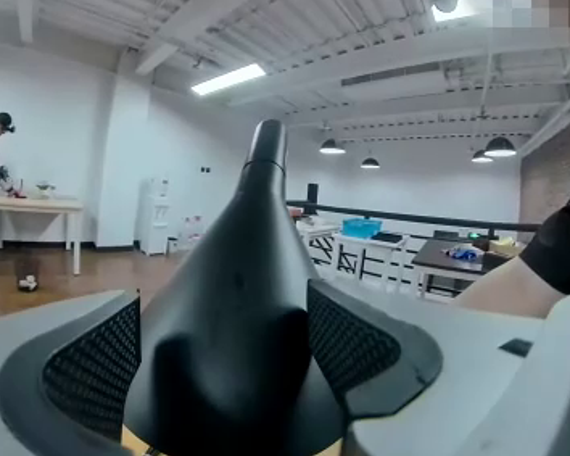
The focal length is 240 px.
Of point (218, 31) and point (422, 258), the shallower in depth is point (422, 258).
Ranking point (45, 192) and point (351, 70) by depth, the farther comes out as point (351, 70).
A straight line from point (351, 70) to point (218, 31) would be 1.7 m long.
